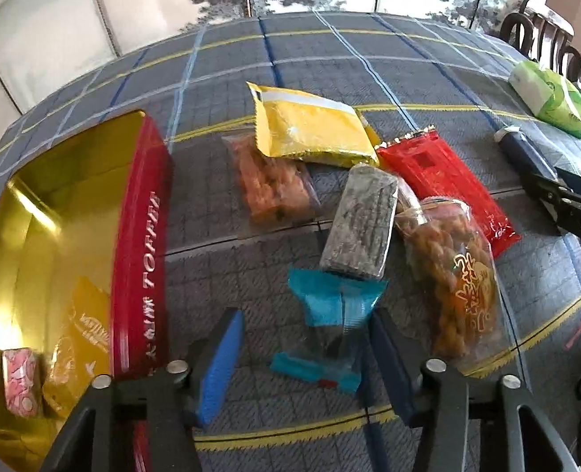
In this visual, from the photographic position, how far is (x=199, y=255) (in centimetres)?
15.4

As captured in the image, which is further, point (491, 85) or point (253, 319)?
point (491, 85)

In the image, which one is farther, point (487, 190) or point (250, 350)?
point (487, 190)

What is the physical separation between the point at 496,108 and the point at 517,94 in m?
0.109

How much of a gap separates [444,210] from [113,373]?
0.171 metres

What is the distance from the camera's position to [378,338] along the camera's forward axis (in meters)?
0.095

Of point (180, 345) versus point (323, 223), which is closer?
point (180, 345)

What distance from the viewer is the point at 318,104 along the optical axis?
17.5 centimetres

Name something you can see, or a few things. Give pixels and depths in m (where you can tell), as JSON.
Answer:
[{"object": "yellow packet", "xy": [81, 340]}, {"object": "pink sweet", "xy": [21, 374]}, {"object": "orange packet", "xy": [271, 185], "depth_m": 0.152}, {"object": "red packet", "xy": [442, 189], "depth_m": 0.153}, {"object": "grey bar", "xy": [359, 221], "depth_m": 0.119}]

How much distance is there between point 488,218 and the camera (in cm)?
14.2

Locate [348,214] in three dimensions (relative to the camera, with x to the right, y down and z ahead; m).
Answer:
(0.026, -0.010, 0.121)

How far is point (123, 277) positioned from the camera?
0.102 metres

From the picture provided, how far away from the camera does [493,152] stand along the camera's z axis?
0.616 ft

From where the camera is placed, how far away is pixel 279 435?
105 mm

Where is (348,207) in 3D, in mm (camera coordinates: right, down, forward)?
(26, -13, 123)

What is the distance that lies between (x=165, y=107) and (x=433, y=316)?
0.289 metres

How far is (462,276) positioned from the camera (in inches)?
4.36

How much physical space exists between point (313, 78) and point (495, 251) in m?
0.225
